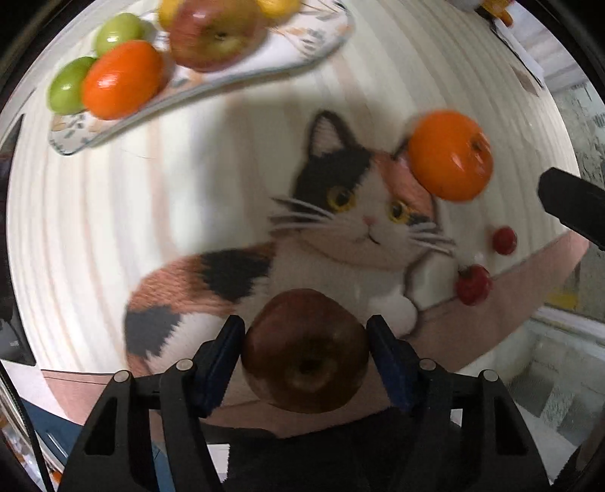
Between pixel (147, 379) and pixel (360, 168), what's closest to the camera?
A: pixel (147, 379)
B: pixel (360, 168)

A: pixel (147, 379)

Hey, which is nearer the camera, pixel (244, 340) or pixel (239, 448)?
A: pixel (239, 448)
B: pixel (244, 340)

B: pixel (244, 340)

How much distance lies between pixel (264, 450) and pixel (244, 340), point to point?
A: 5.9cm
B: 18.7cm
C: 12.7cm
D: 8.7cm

C: 12.7cm

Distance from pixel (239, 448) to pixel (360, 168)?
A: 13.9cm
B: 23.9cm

B: 23.9cm

